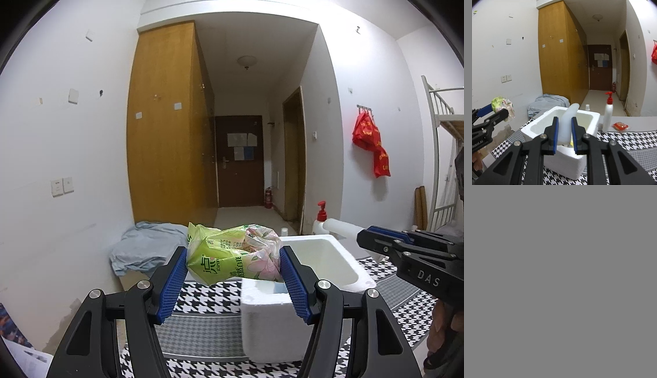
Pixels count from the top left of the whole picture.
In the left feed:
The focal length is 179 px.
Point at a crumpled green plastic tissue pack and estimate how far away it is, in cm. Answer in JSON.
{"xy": [234, 256], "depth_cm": 10.7}
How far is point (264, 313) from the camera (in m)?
0.169
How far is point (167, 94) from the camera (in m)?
1.233
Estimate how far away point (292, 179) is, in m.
2.823
